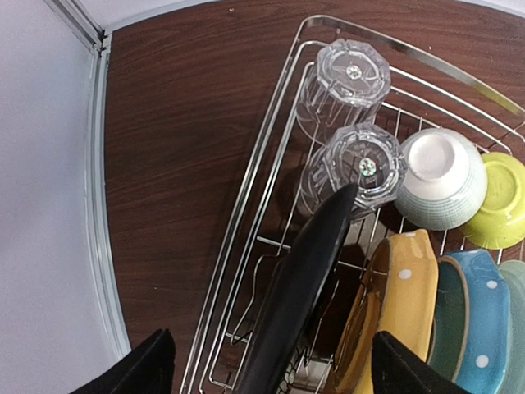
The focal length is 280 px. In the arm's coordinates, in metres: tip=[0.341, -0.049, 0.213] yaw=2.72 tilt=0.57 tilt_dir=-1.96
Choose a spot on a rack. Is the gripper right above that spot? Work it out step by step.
Rack: at (267, 219)
Where the gripper would land: (272, 347)
Gap right in the image ≈ -0.011 m
Gap up in the image ≈ 0.068 m
Image right, in the arm's axes = (cos(yaw), sin(yaw)) = (cos(2.72), sin(2.72)) = (-0.912, 0.409)
Image up, in the arm's axes = (-sin(yaw), cos(yaw)) = (-0.409, -0.912)
Move = gap right · image right + gap up · image up = -0.011 · (-0.912, 0.409) + 0.068 · (-0.409, -0.912) = (-0.018, -0.067) m
Goal = tip + move = (0.341, -0.049) + (-0.018, -0.067) = (0.323, -0.116) m
Length of the move = √((-0.018)² + (-0.067)²) = 0.069 m
Lined up (within 0.02 m)? 0.069 ≥ 0.02, so no
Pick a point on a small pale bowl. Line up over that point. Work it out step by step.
Small pale bowl: at (441, 193)
Where the gripper would land: (272, 347)
Gap right in the image ≈ 0.150 m
Gap up in the image ≈ 0.083 m
Image right, in the arm's axes = (cos(yaw), sin(yaw)) = (cos(2.72), sin(2.72)) = (-0.912, 0.409)
Image up, in the arm's axes = (-sin(yaw), cos(yaw)) = (-0.409, -0.912)
Move = gap right · image right + gap up · image up = 0.150 · (-0.912, 0.409) + 0.083 · (-0.409, -0.912) = (-0.171, -0.014) m
Goal = tip + move = (0.341, -0.049) + (-0.171, -0.014) = (0.170, -0.063) m
Length of the move = √((-0.171)² + (-0.014)²) = 0.172 m
Already lined up (within 0.02 m)? 0.172 ≥ 0.02, so no
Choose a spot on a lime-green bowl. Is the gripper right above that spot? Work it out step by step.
Lime-green bowl: at (496, 227)
Where the gripper would land: (272, 347)
Gap right in the image ≈ 0.226 m
Gap up in the image ≈ 0.050 m
Image right, in the arm's axes = (cos(yaw), sin(yaw)) = (cos(2.72), sin(2.72)) = (-0.912, 0.409)
Image up, in the arm's axes = (-sin(yaw), cos(yaw)) = (-0.409, -0.912)
Move = gap right · image right + gap up · image up = 0.226 · (-0.912, 0.409) + 0.050 · (-0.409, -0.912) = (-0.227, 0.047) m
Goal = tip + move = (0.341, -0.049) + (-0.227, 0.047) = (0.114, -0.002) m
Length of the move = √((-0.227)² + 0.047²) = 0.232 m
Lined up (within 0.02 m)? 0.232 ≥ 0.02, so no
